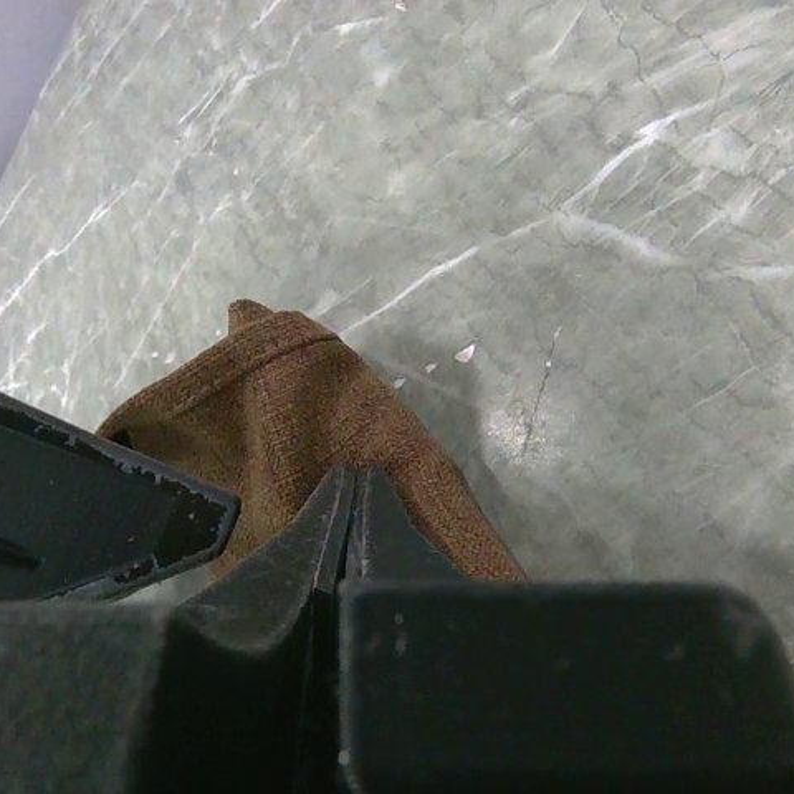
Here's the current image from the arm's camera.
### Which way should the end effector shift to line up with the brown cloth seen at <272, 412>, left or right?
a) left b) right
a

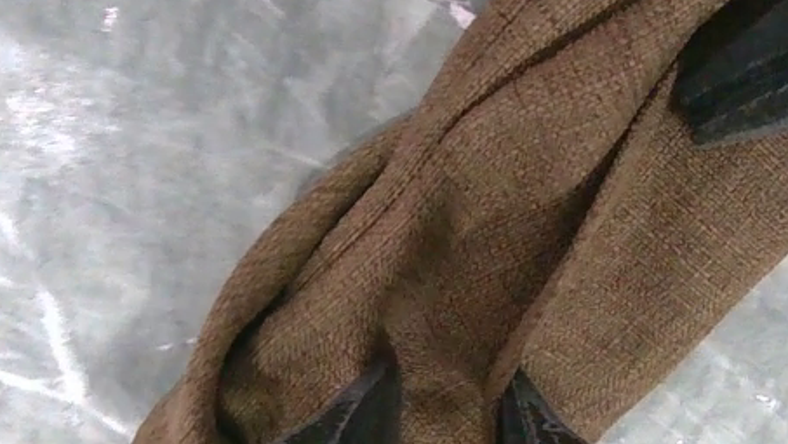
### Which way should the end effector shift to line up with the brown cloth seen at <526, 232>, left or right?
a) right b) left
a

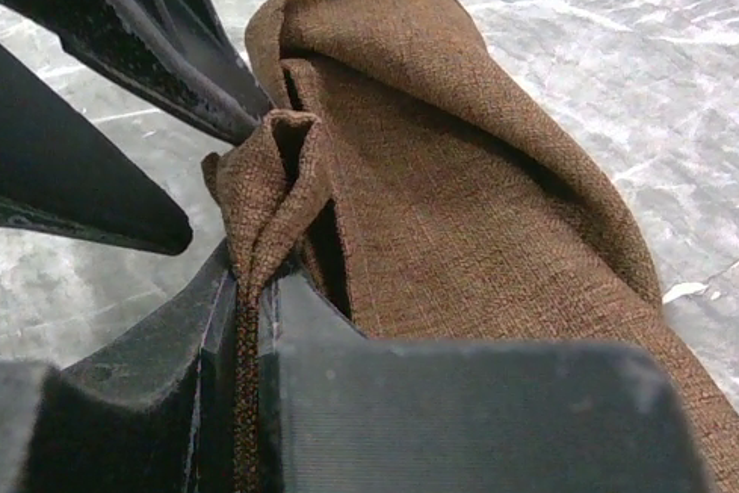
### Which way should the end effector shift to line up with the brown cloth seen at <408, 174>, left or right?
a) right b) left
a

